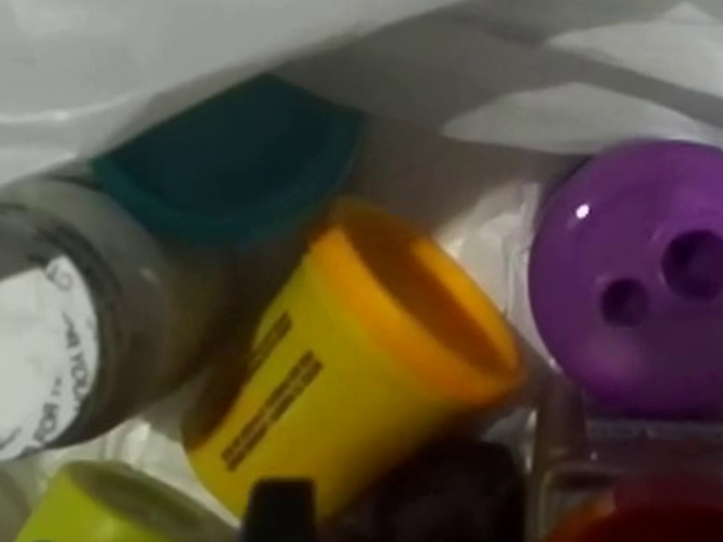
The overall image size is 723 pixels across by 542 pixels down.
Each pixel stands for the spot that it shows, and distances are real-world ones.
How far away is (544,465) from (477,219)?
0.070m

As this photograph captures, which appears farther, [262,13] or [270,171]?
[270,171]

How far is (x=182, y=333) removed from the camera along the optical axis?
22.7 cm

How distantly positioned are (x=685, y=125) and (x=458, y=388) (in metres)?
0.060

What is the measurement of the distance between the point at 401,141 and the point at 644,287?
0.076 m

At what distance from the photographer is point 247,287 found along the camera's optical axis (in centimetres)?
25.0

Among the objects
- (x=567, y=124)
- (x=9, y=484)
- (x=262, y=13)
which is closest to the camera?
(x=262, y=13)

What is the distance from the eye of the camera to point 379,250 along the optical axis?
0.238 meters

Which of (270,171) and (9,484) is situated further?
(9,484)

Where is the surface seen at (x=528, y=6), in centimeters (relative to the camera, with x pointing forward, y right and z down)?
(18.1, 2.3, -3.7)

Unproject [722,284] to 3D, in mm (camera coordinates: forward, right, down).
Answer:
(207, 58, 2)

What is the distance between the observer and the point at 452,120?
8.27 inches

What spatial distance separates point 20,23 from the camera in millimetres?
174

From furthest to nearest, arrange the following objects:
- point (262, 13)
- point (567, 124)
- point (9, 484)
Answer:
point (9, 484) → point (567, 124) → point (262, 13)

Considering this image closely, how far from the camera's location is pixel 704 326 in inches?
8.12

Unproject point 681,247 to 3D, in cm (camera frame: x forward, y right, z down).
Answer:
(20.9, 5.2, -0.4)

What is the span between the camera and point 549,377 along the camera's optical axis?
26.1 centimetres

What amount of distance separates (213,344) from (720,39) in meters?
0.110

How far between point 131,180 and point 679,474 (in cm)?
10.0

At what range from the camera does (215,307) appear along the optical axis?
24.0 centimetres

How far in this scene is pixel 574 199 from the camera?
212mm

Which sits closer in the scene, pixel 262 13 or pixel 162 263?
pixel 262 13

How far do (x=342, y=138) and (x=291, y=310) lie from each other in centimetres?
3.7
